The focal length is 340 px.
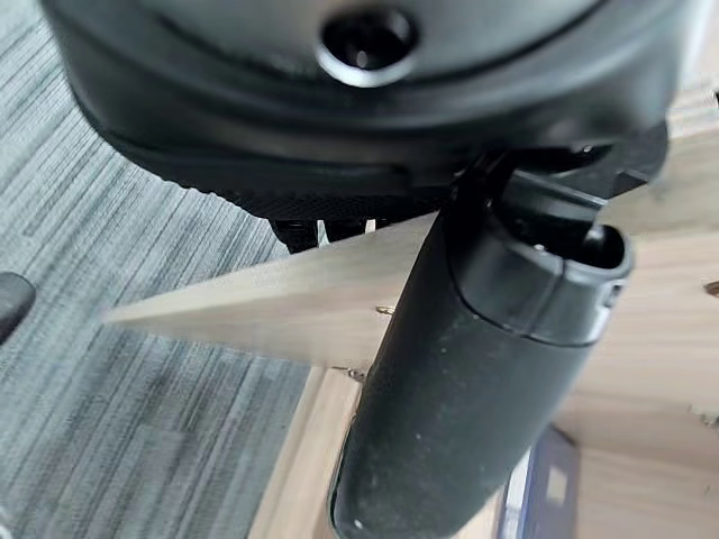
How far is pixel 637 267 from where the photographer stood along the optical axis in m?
0.082

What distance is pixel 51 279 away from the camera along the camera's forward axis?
0.530 meters

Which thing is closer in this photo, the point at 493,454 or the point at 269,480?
the point at 493,454

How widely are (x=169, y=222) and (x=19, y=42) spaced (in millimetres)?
354

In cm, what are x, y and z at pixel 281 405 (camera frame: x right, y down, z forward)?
(-21.8, 27.7, 77.1)

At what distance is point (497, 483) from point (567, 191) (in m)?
0.062

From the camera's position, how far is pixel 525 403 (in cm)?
6.3

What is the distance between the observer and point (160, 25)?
4.2 centimetres

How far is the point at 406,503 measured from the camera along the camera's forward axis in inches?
3.11

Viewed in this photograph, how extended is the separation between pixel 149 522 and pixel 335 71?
80.5 centimetres

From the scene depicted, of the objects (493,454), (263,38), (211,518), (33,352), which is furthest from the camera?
(211,518)

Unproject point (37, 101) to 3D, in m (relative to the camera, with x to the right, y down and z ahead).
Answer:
(-0.552, -0.295, 0.539)

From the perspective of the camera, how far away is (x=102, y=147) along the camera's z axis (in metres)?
0.588

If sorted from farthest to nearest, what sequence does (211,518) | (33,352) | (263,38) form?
(211,518) > (33,352) > (263,38)

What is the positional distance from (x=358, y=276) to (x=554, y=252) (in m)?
0.068

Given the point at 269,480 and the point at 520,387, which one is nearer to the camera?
the point at 520,387

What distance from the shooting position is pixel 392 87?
0.049 meters

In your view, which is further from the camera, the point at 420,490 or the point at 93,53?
the point at 420,490

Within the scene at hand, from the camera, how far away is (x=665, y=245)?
75 millimetres

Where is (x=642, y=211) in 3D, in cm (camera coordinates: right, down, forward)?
(5.4, -1.5, 7.0)

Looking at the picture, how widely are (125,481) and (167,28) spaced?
2.478ft

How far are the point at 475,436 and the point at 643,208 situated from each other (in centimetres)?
5.7

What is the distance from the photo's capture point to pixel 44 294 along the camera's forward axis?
1.714 ft
